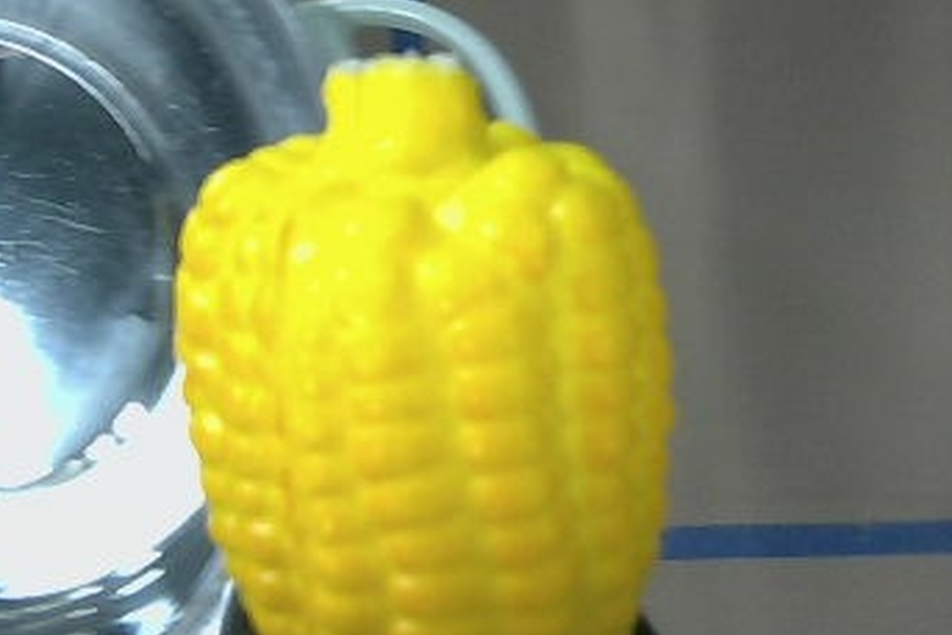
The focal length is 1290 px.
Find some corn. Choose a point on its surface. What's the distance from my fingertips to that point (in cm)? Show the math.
Where the fingertips would meet: at (420, 620), depth: about 16.0 cm
Corn: at (420, 306), depth: about 11.5 cm
Forward = object depth - fingertip depth = 11.5 - 16.0 = -4.5 cm
Right of the fingertips: about -0.4 cm
Down from the fingertips: about -4.4 cm
Straight-line distance = sqrt(forward^2 + right^2 + down^2) = sqrt((-4.5)^2 + (-0.4)^2 + (-4.4)^2) = 6.3 cm
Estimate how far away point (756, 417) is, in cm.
37.3
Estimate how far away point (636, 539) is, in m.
0.12
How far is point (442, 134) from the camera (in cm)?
12.6
